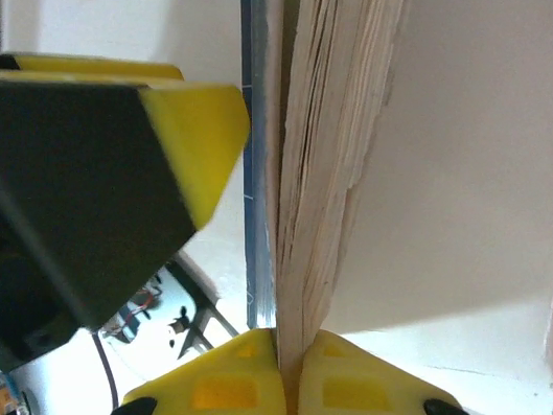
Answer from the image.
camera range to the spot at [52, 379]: 52 cm
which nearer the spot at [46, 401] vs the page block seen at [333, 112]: The page block seen at [333, 112]
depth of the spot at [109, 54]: 29 cm
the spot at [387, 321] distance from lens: 19 cm
